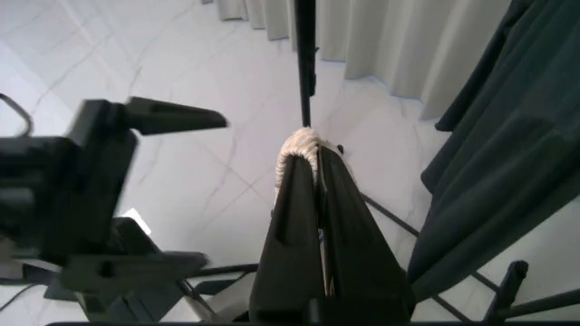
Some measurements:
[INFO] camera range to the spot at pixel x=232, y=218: 1.08 m
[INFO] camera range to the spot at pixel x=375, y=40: 1.27 m
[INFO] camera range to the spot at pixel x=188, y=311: 0.45 m
